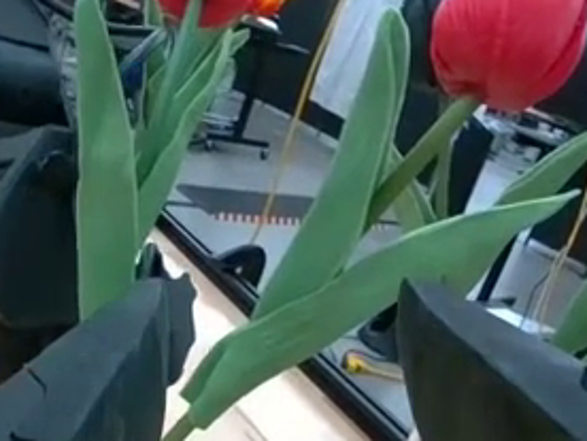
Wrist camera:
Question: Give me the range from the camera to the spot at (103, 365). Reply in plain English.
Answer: Somewhere near 2.9 in.

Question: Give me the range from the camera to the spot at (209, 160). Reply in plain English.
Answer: Somewhere near 185.1 in.

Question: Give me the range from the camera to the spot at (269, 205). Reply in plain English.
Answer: Somewhere near 164.5 in.

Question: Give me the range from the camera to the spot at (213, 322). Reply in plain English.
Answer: Somewhere near 26.0 in.

